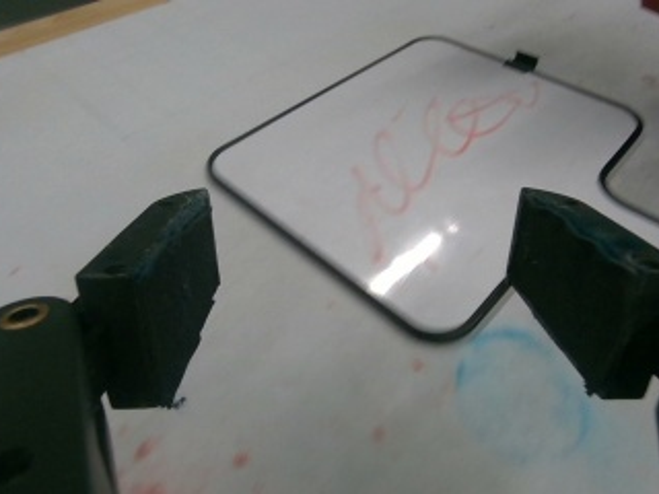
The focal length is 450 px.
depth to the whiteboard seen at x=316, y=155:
239 mm.
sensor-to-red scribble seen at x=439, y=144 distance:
242 mm.
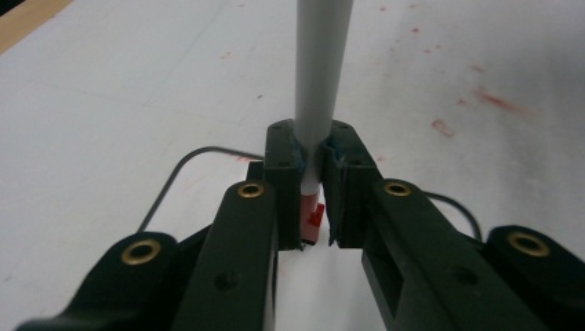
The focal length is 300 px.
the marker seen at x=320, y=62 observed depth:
73 mm.
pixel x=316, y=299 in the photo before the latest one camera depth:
184 mm.
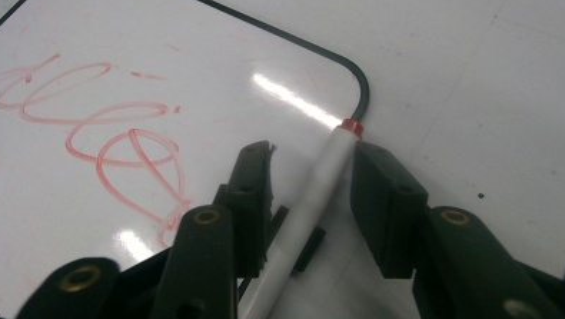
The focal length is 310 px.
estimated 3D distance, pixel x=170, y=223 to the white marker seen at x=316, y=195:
60 mm.
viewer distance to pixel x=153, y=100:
142 mm.
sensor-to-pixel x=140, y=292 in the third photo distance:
64 mm.
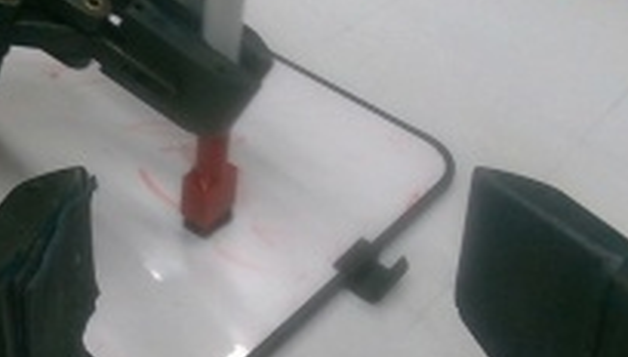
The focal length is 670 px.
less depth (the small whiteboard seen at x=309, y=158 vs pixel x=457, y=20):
The small whiteboard seen at x=309, y=158.
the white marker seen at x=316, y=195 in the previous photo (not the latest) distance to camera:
100 mm.
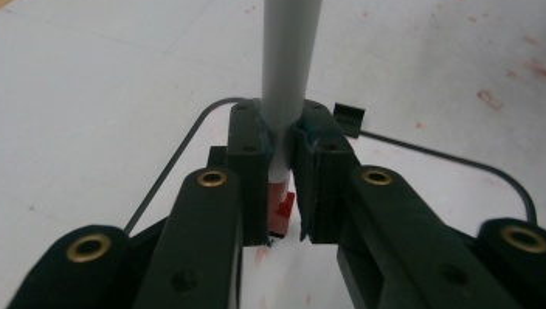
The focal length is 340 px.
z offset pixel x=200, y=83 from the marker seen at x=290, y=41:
128 mm.
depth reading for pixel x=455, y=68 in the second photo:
213 mm.
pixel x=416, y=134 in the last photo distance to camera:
178 mm.
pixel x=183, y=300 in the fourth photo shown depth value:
202 mm.
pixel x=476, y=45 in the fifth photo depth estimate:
218 mm.
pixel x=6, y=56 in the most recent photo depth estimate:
218 mm.
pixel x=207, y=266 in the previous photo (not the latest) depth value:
213 mm.
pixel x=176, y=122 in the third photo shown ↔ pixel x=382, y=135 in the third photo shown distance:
87 mm.
